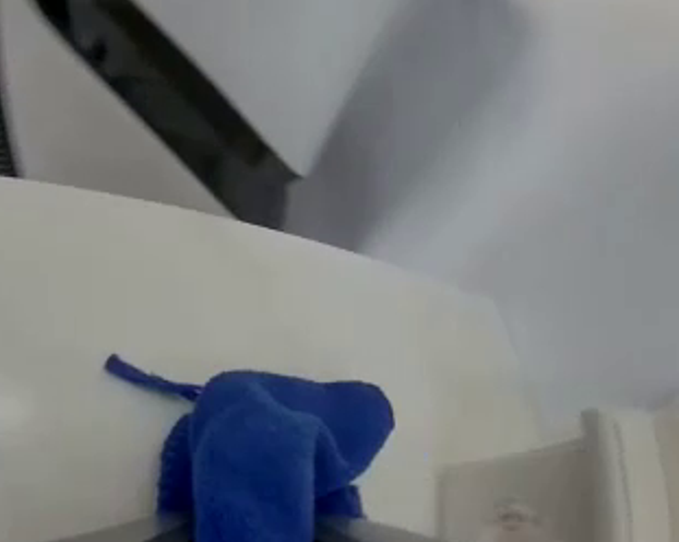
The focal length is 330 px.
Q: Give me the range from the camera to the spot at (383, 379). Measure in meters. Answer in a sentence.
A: Along the camera's viewing axis, the spot at (383, 379) is 0.171m out.
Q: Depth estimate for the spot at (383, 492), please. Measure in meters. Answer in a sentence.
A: The spot at (383, 492) lies at roughly 0.134m from the camera.
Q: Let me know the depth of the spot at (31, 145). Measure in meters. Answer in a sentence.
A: The camera is separated from the spot at (31, 145) by 0.187m.
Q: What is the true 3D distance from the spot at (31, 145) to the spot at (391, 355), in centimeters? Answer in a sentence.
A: The spot at (391, 355) lies at a distance from the spot at (31, 145) of about 30.3cm.
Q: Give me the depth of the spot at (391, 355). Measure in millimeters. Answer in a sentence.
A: The spot at (391, 355) lies at roughly 185mm from the camera.
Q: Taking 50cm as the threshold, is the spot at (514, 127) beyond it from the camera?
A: no
